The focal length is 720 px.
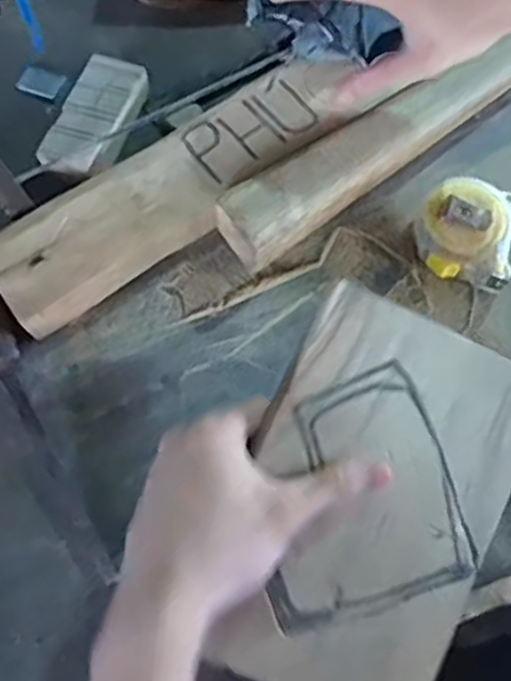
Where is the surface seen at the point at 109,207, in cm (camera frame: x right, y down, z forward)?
(-9.5, -8.7, 46.6)

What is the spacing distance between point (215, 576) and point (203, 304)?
201 mm

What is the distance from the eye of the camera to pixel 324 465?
1.251 feet

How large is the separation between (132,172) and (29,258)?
8.8 cm

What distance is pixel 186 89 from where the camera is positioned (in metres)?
0.573

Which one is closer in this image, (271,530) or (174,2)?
(271,530)

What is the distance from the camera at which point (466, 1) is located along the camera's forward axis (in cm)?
39.8

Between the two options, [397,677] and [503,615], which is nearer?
[397,677]

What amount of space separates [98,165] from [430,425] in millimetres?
286

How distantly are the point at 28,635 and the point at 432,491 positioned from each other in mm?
241

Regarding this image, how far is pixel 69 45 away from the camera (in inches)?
22.19

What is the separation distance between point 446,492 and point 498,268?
6.23 inches

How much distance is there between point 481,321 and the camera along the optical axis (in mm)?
479

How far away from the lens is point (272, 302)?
0.488 metres

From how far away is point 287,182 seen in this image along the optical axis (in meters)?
0.465

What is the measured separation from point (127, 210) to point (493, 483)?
0.281 m

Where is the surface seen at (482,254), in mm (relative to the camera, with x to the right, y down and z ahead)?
(151, -57, 465)

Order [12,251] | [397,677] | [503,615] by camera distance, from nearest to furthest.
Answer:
[397,677]
[12,251]
[503,615]

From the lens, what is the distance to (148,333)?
479 millimetres

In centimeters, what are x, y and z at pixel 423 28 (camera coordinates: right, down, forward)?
(10.1, -18.8, 41.7)

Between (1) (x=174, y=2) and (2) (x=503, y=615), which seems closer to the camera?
(1) (x=174, y=2)

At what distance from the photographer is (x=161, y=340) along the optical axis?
0.478m

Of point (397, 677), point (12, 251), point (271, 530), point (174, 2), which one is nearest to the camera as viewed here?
point (271, 530)
